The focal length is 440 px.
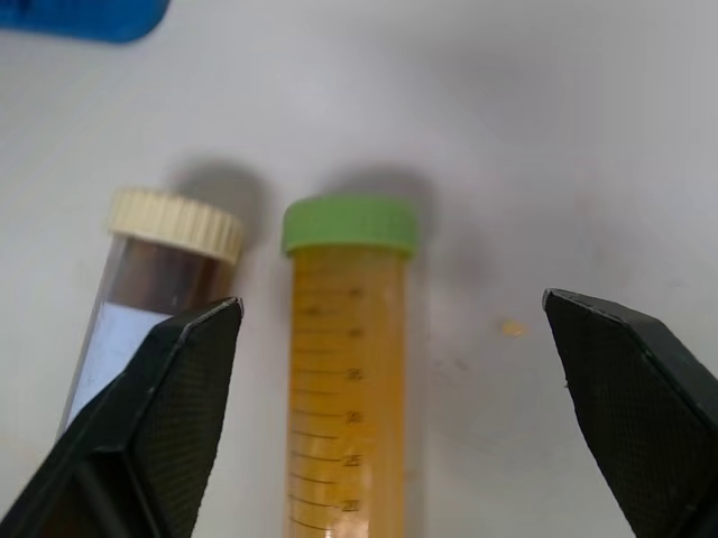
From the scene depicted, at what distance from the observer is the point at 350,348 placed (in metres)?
0.11

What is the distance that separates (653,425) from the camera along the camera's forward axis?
65 mm

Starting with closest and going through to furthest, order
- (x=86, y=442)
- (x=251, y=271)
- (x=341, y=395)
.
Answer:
(x=86, y=442) < (x=341, y=395) < (x=251, y=271)

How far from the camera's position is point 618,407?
0.07 metres

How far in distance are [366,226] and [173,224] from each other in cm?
5.1

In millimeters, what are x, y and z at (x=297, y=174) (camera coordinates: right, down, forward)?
(-18, -29, 139)

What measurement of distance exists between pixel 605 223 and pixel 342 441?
0.09 metres

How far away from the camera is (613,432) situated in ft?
0.25

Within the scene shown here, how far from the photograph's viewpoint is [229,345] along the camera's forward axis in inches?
3.67

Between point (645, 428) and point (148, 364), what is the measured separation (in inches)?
2.96

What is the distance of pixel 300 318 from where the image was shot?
0.371 ft

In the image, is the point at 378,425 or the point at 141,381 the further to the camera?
the point at 378,425

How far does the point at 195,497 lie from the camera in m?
0.07

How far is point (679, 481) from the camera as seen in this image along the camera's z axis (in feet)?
0.20

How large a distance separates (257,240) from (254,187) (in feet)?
0.06

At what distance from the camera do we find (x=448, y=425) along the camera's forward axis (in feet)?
0.39

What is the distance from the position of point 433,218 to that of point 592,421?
0.07 meters

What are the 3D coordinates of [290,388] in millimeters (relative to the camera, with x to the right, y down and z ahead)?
(-17, 31, 114)

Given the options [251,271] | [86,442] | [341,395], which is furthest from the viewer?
[251,271]

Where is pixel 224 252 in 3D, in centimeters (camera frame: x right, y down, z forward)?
(-3.6, -0.4, 12.1)

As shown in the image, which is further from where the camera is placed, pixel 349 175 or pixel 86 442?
pixel 349 175

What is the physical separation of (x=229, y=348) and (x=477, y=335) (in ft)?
0.22

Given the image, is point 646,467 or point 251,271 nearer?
point 646,467
